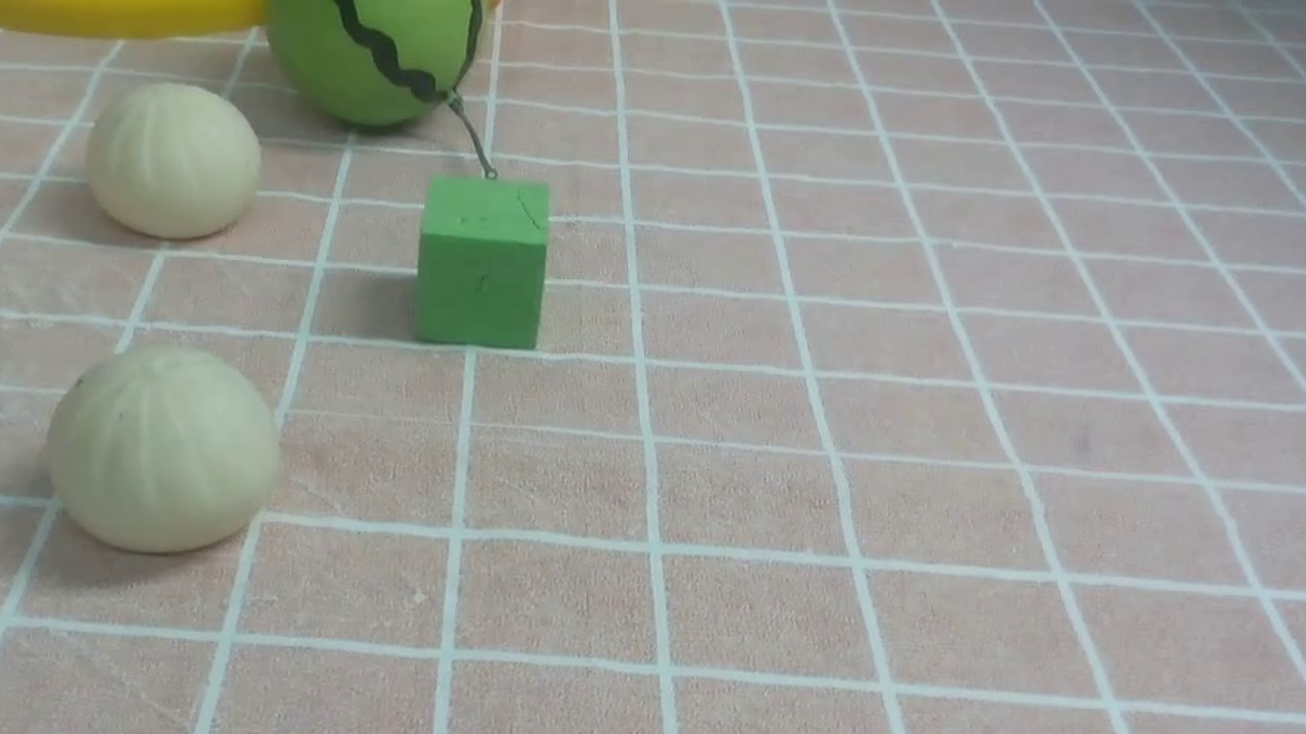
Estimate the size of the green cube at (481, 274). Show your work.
True size ≈ 4.9 cm
Endpoints: (476, 344), (488, 179)
Apparent size = sqrt((488 - 476)^2 + (344 - 179)^2) = 165 px
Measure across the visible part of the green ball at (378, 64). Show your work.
True size ≈ 6.7 cm
Endpoints: (279, 64), (470, 64)
Apparent size = 470 - 279 = 191 px
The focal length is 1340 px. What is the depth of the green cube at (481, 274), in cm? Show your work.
Depth = focal length * true size / apparent size = 1340 * 4.9 / 165 = 39.8 cm
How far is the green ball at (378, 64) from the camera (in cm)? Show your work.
Depth = focal length * true size / apparent size = 1340 * 6.7 / 191 = 47.0 cm
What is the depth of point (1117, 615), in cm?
32.4
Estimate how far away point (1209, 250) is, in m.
0.46
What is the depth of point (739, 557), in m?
0.33
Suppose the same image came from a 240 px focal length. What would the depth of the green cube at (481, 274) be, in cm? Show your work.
Depth = focal length * true size / apparent size = 240 * 4.9 / 165 = 7.1 cm
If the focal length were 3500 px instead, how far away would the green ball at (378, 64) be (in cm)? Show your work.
Depth = focal length * true size / apparent size = 3500 * 6.7 / 191 = 122.8 cm
